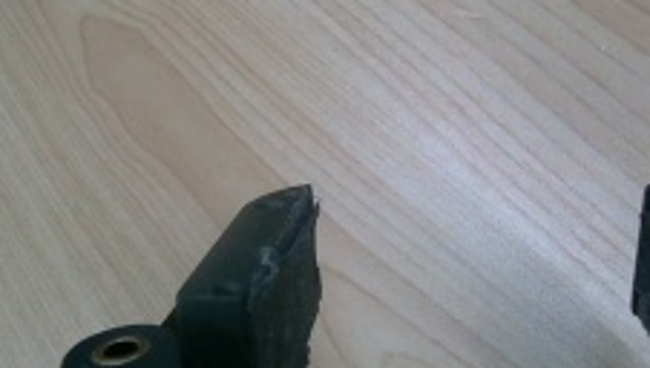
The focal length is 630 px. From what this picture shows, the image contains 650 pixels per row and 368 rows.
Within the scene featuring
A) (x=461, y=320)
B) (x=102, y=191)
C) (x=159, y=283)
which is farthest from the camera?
(x=102, y=191)

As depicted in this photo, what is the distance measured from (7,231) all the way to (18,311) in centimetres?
2.7

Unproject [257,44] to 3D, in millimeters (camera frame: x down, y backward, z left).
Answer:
(-42, -196, 20)

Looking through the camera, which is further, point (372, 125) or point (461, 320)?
point (372, 125)

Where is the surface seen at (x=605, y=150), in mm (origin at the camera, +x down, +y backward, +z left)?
(-8, -144, -68)

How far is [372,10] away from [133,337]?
0.14 m

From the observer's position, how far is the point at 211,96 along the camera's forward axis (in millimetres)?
192

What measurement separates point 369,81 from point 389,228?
0.05 metres

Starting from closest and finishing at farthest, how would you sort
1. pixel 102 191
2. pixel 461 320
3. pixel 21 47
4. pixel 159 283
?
pixel 461 320 → pixel 159 283 → pixel 102 191 → pixel 21 47

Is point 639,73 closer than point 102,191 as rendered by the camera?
Yes

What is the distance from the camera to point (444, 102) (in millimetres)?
165

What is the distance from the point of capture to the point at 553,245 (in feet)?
0.45

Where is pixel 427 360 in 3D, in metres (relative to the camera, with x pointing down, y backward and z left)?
(0.039, -0.135, -0.023)

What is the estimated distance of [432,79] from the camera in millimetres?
170

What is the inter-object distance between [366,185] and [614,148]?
6.2 centimetres

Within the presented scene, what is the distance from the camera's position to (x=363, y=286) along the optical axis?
14.8cm

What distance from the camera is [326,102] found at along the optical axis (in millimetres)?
178

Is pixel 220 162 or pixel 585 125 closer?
pixel 585 125

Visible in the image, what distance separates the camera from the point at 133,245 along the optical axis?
0.17 m

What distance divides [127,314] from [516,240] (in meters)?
0.10

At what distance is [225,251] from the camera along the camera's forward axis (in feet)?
0.26

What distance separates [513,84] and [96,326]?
12.3cm

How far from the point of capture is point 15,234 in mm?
191
